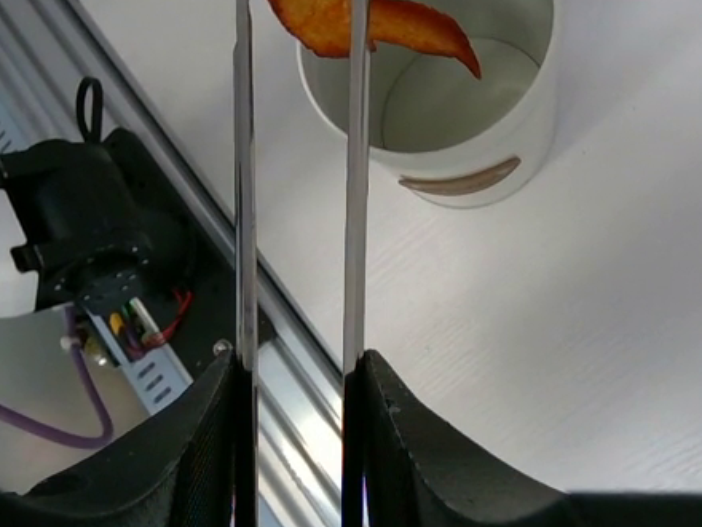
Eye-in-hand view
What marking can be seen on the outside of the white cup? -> A brown, curved, leaf-like mark
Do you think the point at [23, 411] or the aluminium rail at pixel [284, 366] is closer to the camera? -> The aluminium rail at pixel [284, 366] is the nearer one.
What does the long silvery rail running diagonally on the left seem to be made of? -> It seems to be made of metal, probably aluminium.
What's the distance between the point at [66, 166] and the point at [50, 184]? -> I'd say 1.4 centimetres.
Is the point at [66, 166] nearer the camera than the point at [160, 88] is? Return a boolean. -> True
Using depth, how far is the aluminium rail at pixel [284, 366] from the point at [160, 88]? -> I'd say 22.6 centimetres.
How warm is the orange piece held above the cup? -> I can't tell its temperature from a photo.
